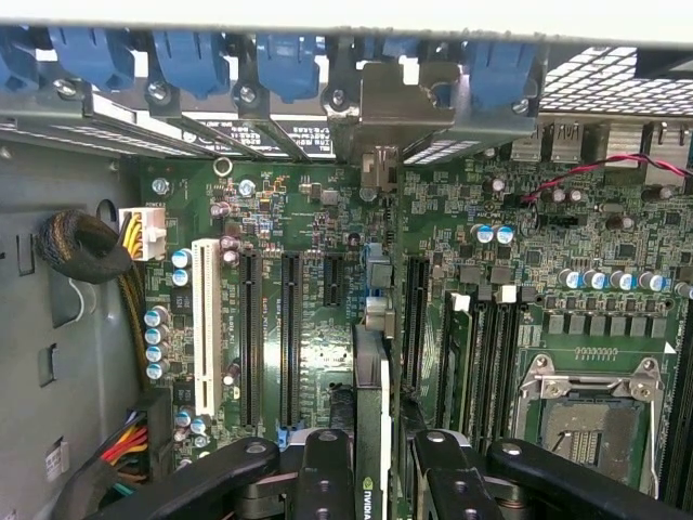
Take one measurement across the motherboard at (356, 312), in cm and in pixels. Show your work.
Real size ~ 27.3 cm
Opposite edges: (147, 300), (684, 333)
Apparent size = sqrt((684 - 147)**2 + (333 - 300)**2) = 538 px
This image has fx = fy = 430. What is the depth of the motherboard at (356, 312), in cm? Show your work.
Distance = focal length * real size / apparent size = 430 * 27.3 / 538 = 21.8 cm
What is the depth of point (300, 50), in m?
0.082
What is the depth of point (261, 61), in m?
0.082
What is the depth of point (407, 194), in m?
0.205
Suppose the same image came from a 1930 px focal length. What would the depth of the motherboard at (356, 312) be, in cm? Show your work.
Distance = focal length * real size / apparent size = 1930 * 27.3 / 538 = 97.9 cm
